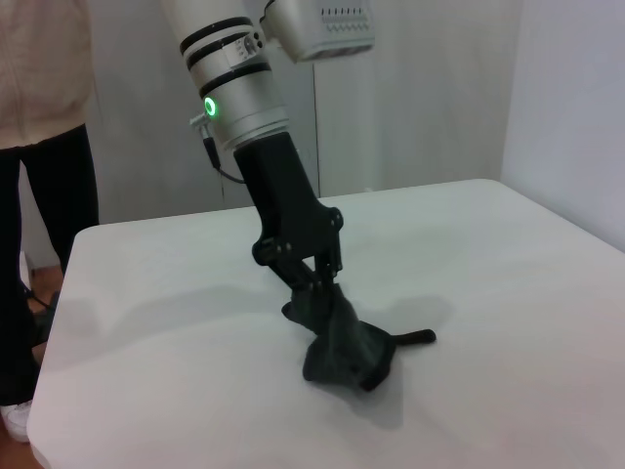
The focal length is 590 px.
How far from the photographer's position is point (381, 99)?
1565 millimetres

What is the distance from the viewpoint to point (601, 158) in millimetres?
690

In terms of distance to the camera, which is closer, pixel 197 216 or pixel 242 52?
pixel 242 52

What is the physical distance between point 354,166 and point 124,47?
80.1 centimetres

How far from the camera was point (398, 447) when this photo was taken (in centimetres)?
40.0

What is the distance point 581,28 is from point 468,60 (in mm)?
464

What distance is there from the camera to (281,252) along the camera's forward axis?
1.333ft

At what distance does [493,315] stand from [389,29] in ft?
3.557

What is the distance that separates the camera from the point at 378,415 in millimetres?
428

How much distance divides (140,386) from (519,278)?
0.381 metres

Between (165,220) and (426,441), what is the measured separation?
1.570 feet

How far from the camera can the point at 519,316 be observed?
546 mm

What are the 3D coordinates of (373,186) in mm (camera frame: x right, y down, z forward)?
(158, -147, 1712)

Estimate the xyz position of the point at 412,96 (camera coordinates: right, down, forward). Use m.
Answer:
(0.220, -0.330, 1.391)

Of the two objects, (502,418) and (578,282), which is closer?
(502,418)

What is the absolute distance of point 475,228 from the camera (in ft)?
2.373

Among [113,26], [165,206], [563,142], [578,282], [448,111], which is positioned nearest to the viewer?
[578,282]

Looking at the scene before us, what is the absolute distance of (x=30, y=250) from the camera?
210.9 cm

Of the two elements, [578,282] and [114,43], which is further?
[114,43]

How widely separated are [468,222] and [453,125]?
542 mm

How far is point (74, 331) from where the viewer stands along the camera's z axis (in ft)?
1.760

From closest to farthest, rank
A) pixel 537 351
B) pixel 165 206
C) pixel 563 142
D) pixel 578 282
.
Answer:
pixel 537 351 → pixel 578 282 → pixel 563 142 → pixel 165 206

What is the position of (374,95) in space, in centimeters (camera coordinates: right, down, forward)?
(15.0, -38.3, 160.4)
